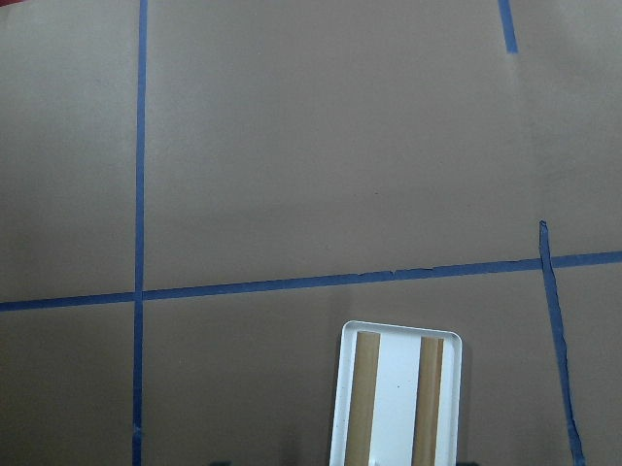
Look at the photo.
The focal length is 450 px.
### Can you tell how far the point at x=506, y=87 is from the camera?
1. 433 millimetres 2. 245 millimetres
1

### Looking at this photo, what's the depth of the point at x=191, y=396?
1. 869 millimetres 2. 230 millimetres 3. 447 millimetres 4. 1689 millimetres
3

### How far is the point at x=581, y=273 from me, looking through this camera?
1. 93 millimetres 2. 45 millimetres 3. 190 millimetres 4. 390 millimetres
4

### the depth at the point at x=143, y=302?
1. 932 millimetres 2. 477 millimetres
2

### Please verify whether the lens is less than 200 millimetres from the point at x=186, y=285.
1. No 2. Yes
1

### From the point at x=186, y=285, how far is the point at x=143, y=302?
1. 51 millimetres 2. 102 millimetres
1

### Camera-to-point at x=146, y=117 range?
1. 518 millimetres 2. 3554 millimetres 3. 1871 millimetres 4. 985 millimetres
1

